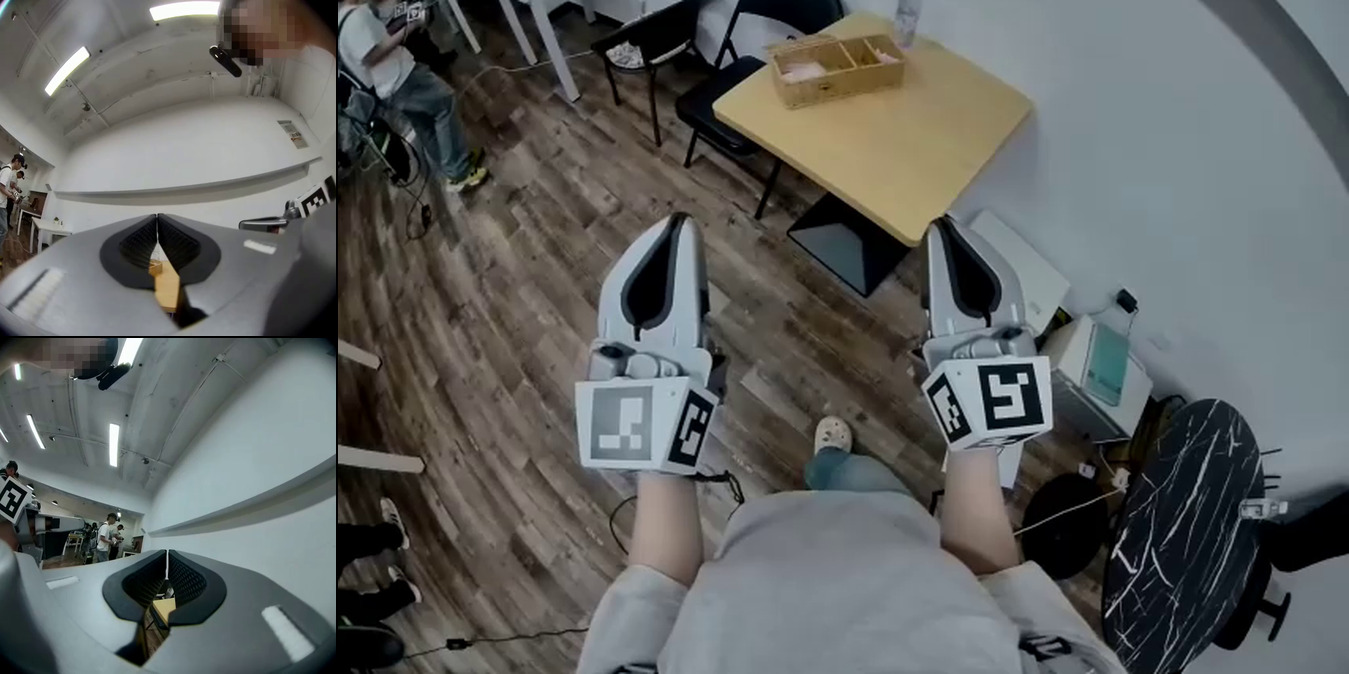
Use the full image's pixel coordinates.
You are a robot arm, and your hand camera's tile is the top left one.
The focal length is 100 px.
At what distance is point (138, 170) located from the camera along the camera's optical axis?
1138 mm

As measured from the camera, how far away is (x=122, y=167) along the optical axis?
1.22 meters

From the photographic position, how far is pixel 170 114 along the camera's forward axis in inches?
61.69

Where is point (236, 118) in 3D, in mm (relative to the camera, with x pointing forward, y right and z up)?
(1215, 1003, 697)

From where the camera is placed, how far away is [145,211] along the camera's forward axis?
1.04 metres

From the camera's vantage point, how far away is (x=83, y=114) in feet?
5.45

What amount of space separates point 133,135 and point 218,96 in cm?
176.5

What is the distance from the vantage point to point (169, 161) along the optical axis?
3.625 feet

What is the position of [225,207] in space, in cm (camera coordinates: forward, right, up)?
(89.5, 57.4, -38.2)

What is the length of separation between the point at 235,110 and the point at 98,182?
2.35 metres

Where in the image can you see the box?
(155, 267)

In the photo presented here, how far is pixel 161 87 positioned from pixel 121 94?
0.83 m

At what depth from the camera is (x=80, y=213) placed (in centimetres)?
117.6

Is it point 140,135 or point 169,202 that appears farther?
point 140,135

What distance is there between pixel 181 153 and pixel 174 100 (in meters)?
1.20

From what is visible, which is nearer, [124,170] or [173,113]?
[124,170]

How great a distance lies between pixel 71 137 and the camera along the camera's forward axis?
78.12 inches
